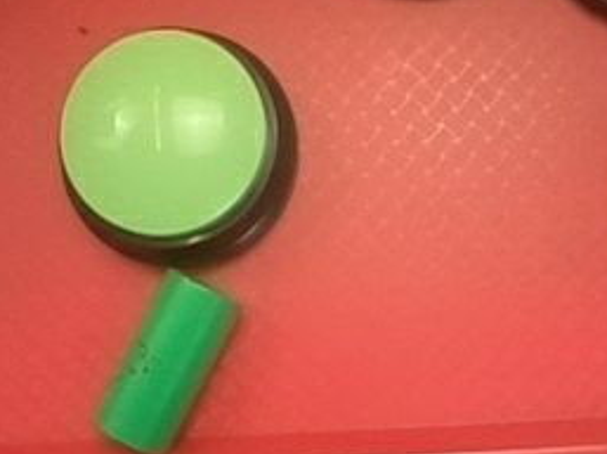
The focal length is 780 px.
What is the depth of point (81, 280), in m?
0.296
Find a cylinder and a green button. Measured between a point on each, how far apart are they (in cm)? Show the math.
Cylinder: pixel (166, 362), depth ≈ 26.9 cm
Green button: pixel (173, 135), depth ≈ 26.5 cm
Gap across the image ≈ 7.8 cm
Depth gap = 26.9 − 26.5 = 0.4 cm
Straight-line distance = √(gap across the image² + depth gap²) = √(7.8² + 0.4²) = 7.8 cm
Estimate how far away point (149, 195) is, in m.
0.265
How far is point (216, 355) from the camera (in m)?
0.281
